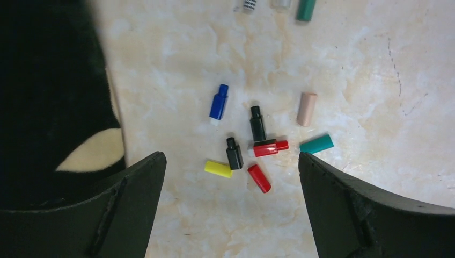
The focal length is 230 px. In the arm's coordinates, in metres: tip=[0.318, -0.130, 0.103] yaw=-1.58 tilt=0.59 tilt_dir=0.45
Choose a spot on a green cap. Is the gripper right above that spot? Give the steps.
Green cap: at (307, 15)
Where the gripper would land: (255, 121)
Gap right in the picture ~ 0.038 m
Gap up in the picture ~ 0.092 m
Picture right, in the arm's axes = (cos(yaw), sin(yaw)) = (cos(-1.58), sin(-1.58)) = (-0.009, -1.000)
Picture up, in the arm's axes = (-sin(yaw), cos(yaw)) = (1.000, -0.009)
Move = gap right * picture right + gap up * picture up = 0.038 * (-0.009, -1.000) + 0.092 * (1.000, -0.009) = (0.092, -0.039) m
Goal = tip + move = (0.318, -0.130) + (0.092, -0.039) = (0.410, -0.169) m
Length of the move = sqrt(0.092**2 + (-0.039)**2) = 0.100 m
Lined up (within 0.02 m)? 0.100 >= 0.02, so no
